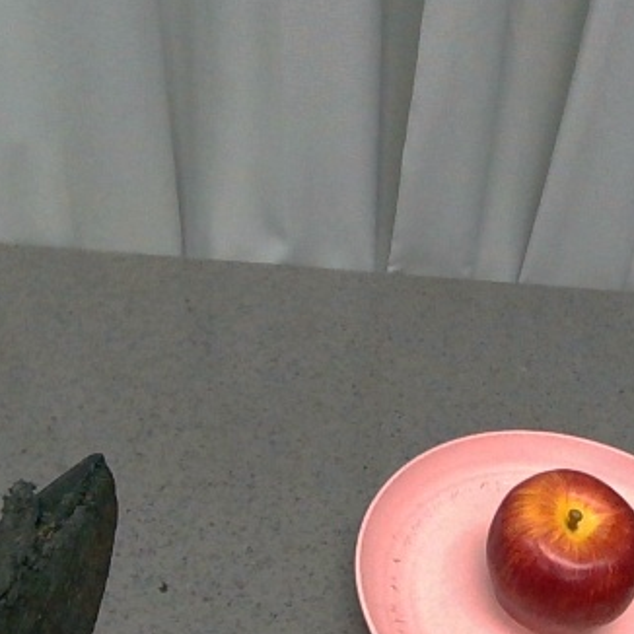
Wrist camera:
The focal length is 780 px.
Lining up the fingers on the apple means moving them 90 mm to the right and 207 mm down.
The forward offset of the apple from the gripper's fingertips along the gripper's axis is 199 mm.
